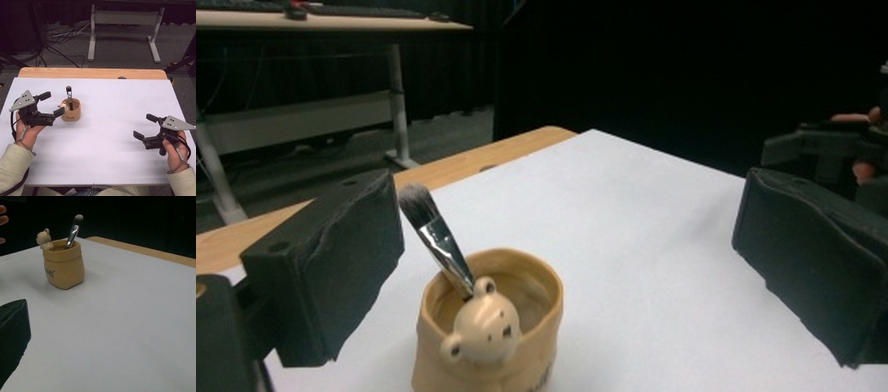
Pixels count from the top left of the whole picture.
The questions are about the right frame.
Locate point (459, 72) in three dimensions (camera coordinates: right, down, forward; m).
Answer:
(-0.529, -0.803, 2.313)

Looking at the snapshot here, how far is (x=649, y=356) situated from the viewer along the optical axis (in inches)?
9.90

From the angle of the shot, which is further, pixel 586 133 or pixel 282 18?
pixel 282 18

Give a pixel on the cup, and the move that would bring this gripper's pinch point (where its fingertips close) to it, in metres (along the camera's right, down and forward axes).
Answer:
[490,325], offset (-0.031, 0.046, 0.029)

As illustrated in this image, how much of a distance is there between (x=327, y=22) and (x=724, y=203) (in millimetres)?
1120

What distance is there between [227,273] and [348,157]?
1.767 meters

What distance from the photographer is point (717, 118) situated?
2.757 ft

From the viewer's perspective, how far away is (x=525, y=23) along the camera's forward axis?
1.227 m

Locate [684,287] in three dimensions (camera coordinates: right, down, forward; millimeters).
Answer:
(132, 83, 321)

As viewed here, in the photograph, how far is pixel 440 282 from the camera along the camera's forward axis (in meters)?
0.195

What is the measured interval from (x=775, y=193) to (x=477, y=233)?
305 mm

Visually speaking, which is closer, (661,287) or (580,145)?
(661,287)

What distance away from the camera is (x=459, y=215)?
384mm

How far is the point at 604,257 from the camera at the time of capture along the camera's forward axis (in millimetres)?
347

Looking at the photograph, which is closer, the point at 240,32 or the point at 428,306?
the point at 428,306

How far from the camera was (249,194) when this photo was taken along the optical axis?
4.766 feet

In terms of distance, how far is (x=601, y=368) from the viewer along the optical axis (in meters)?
0.240

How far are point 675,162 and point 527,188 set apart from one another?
276 millimetres
